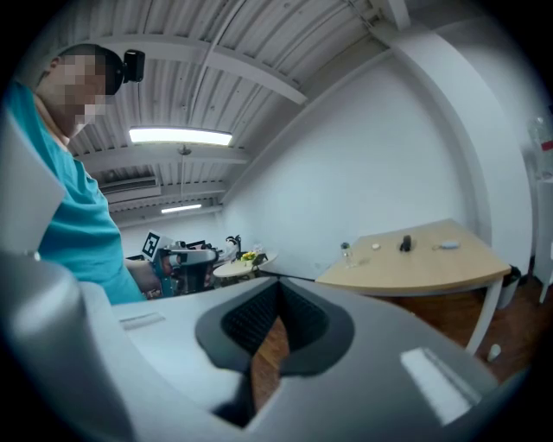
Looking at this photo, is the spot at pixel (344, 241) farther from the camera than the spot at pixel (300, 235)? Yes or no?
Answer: No
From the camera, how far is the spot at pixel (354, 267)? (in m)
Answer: 0.70 meters
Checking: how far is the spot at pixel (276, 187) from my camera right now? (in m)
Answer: 2.14 meters
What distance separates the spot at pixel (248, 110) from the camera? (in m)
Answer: 1.53 meters
